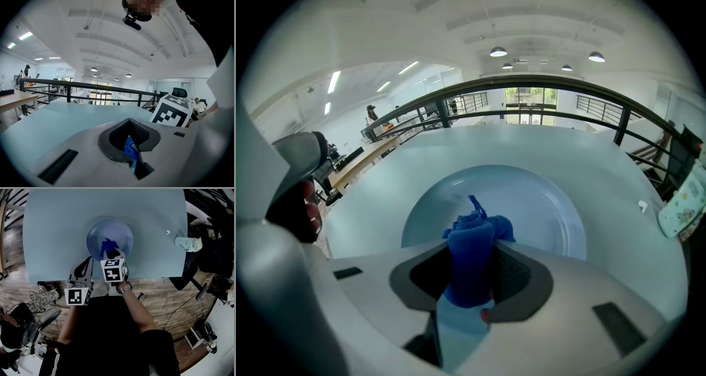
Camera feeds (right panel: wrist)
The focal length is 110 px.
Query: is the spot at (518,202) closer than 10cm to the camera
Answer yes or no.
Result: No.
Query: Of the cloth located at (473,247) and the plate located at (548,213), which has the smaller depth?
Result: The cloth is nearer.
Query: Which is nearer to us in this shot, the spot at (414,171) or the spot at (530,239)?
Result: The spot at (530,239) sits closer.
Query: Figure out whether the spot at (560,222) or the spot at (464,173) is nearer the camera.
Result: The closer one is the spot at (560,222).
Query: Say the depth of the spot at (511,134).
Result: The spot at (511,134) sits about 42.2cm away.
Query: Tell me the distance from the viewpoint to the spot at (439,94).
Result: The depth is 69.6cm.
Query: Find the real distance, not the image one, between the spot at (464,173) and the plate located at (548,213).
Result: Around 16.9cm, point to point.
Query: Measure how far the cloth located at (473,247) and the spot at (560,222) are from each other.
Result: ~13.6cm
